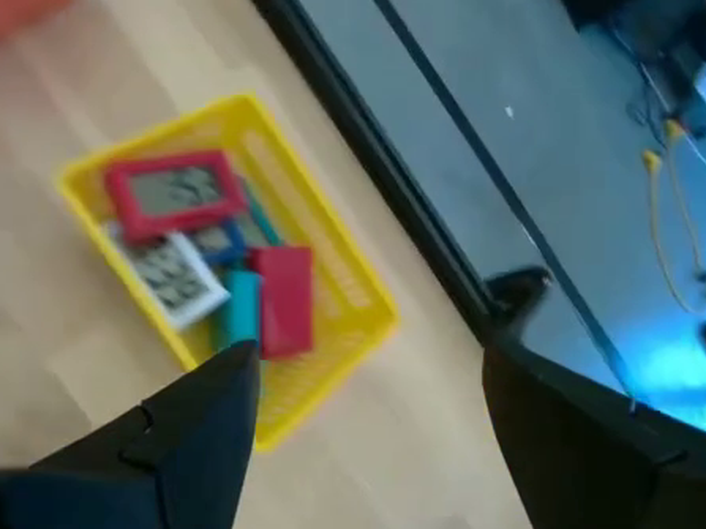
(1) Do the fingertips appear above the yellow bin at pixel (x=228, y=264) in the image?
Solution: No.
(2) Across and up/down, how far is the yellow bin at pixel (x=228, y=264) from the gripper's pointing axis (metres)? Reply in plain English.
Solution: In the gripper's frame, pointing the fingers straight at the yellow bin at pixel (x=228, y=264) calls for a shift of 0.066 metres to the left and 0.038 metres down.
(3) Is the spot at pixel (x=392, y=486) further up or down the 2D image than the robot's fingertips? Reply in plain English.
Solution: The spot at pixel (x=392, y=486) is further down in the 2D image.
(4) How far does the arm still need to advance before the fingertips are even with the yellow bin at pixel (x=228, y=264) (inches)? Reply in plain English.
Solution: The along-axis distance from the fingertips to the yellow bin at pixel (x=228, y=264) works out to 6.7 inches.
